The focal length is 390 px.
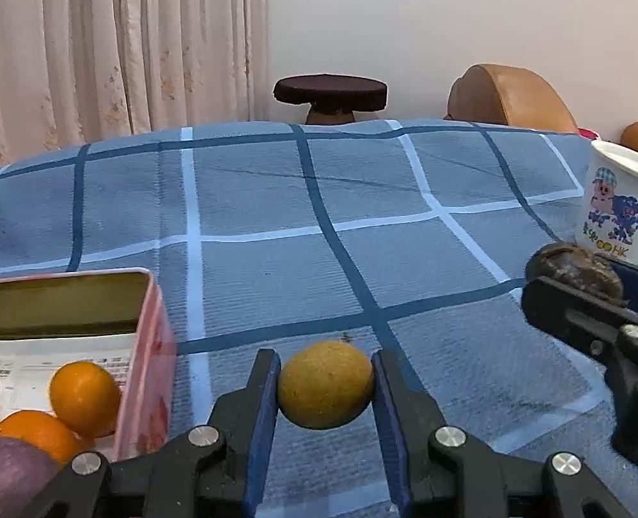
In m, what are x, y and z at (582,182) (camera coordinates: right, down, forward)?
(0.317, -0.093, 0.391)

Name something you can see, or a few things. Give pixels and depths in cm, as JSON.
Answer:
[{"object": "small yellow-brown round fruit", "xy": [326, 384], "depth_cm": 10.4}, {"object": "pink tin", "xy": [149, 351], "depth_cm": 15.2}]

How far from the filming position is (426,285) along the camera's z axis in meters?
0.258

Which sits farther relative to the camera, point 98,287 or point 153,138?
point 153,138

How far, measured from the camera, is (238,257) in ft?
0.907

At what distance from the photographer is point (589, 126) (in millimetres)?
2109

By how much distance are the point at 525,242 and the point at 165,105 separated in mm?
1594

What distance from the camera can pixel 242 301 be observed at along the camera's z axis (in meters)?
0.240

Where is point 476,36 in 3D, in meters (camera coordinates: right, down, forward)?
(0.975, -1.383, 2.020)

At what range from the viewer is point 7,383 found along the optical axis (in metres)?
0.166

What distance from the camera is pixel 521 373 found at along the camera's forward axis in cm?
19.1

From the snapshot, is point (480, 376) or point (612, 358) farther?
point (480, 376)

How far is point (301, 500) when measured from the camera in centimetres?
13.7

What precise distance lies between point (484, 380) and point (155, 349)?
0.164 meters

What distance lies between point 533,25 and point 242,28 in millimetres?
1781

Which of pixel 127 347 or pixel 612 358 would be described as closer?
pixel 612 358

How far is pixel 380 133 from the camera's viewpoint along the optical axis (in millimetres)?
377

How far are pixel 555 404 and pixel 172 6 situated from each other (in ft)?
5.906
